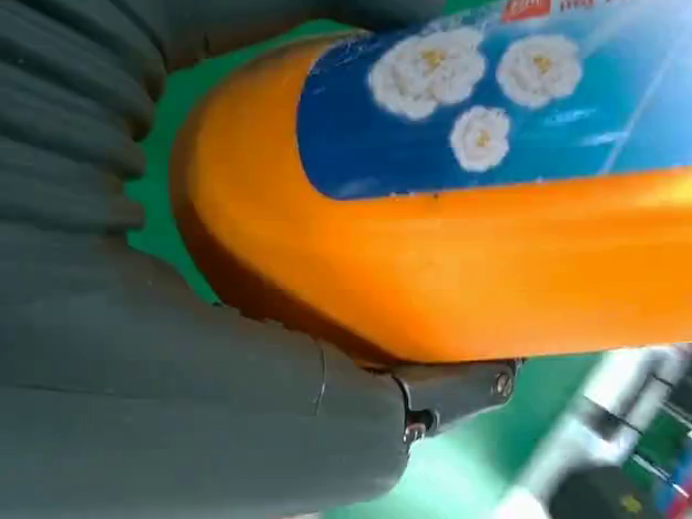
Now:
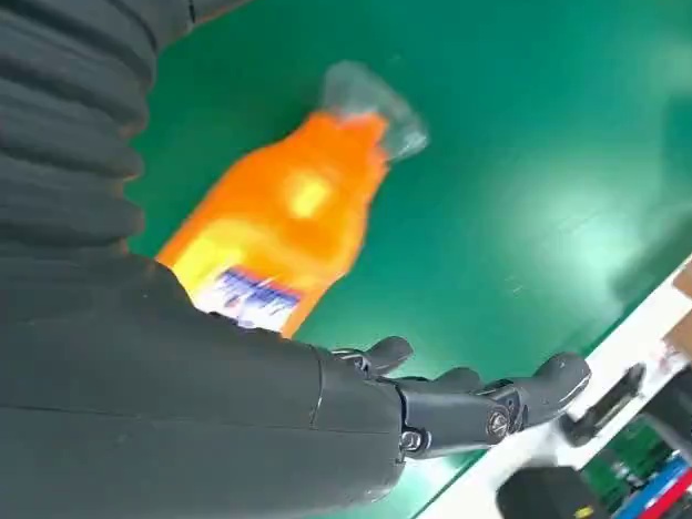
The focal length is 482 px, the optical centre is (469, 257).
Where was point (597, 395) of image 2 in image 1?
[627, 386]
